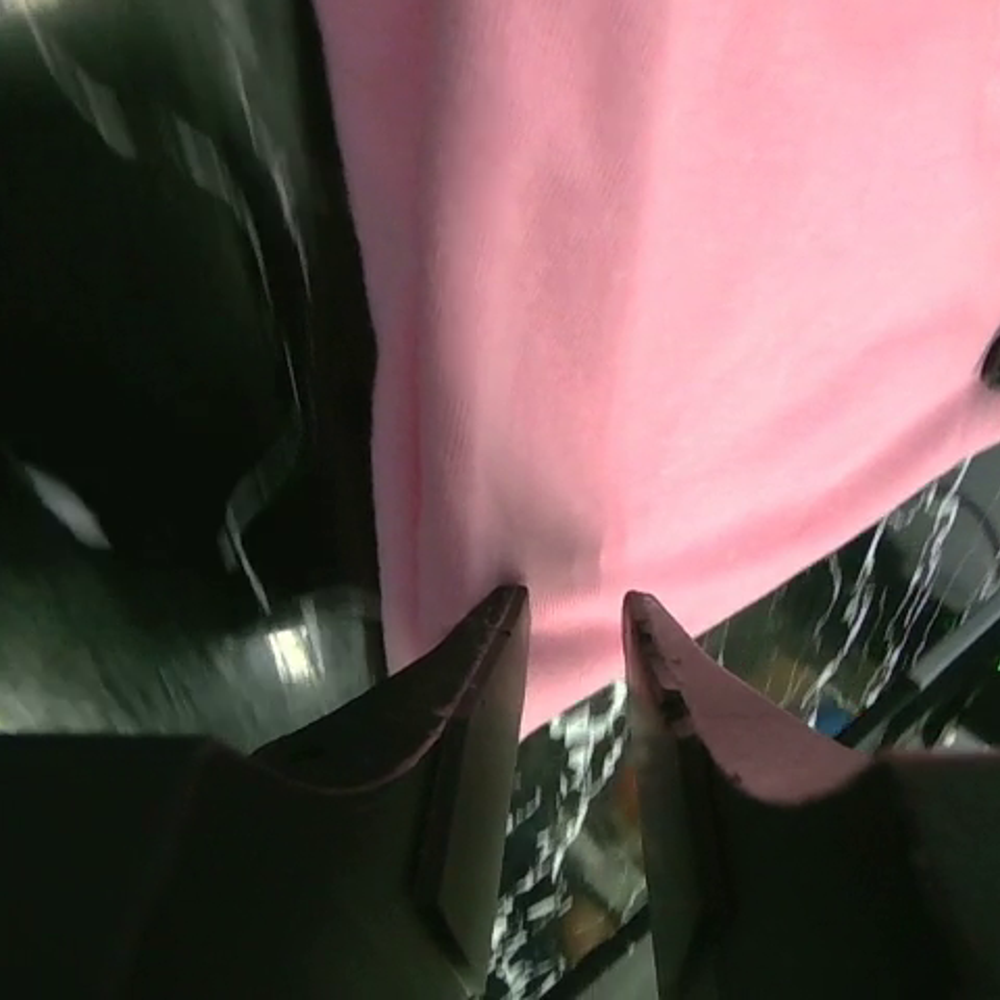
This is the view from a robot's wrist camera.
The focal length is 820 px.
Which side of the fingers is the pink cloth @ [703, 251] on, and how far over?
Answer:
Right by 22 millimetres
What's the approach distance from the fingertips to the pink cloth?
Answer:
35 millimetres
